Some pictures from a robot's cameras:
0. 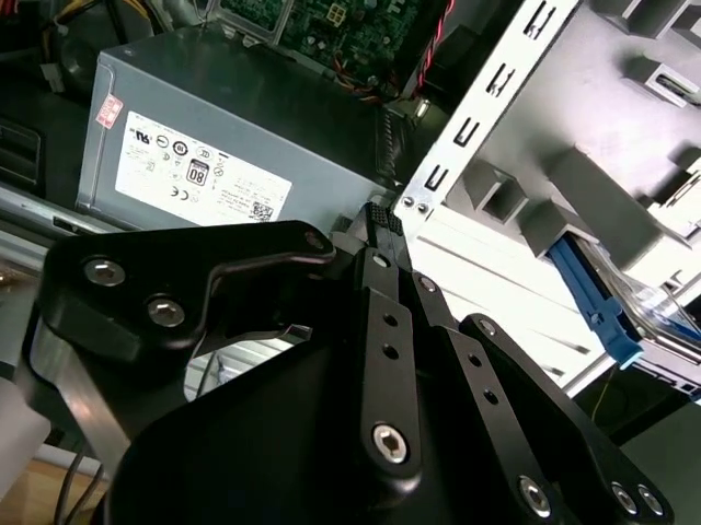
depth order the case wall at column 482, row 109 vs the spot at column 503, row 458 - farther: The case wall at column 482, row 109
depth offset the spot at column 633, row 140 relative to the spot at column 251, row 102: 5 inches
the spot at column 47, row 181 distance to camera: 9 inches
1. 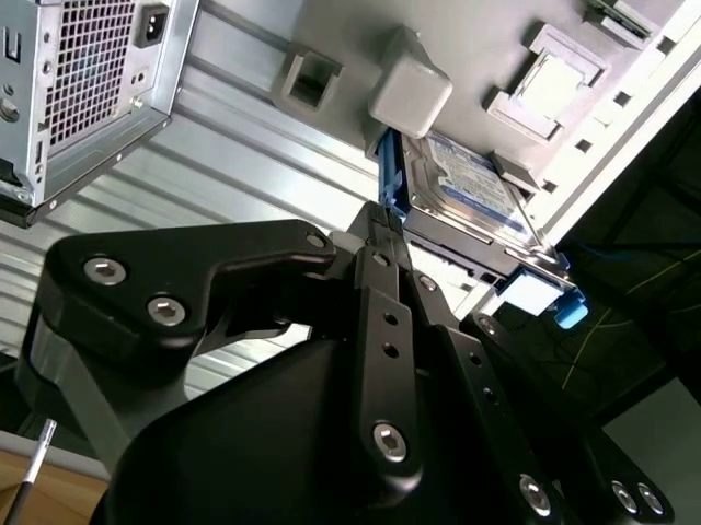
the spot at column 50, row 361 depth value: 3 inches
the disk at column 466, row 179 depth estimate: 10 inches
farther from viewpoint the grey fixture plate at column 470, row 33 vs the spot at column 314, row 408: The grey fixture plate at column 470, row 33
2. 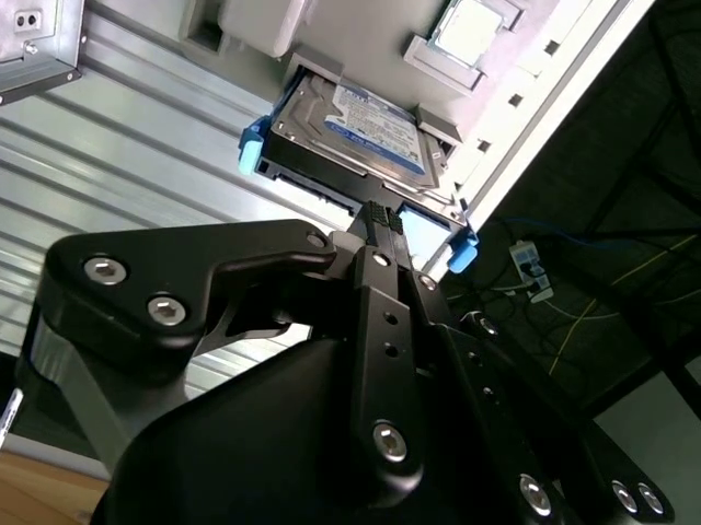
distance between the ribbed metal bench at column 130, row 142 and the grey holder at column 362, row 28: 8 inches
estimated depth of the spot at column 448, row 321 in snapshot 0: 5 inches
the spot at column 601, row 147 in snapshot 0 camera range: 13 inches
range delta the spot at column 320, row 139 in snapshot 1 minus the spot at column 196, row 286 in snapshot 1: 10 inches
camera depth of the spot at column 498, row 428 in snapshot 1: 3 inches
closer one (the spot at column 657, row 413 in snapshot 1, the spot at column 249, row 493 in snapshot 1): The spot at column 249, row 493 in snapshot 1
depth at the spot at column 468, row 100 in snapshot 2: 12 inches
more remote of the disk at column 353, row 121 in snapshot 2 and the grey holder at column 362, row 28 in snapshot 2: The grey holder
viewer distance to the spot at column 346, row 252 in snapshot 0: 5 inches
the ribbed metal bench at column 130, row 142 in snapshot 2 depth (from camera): 14 inches
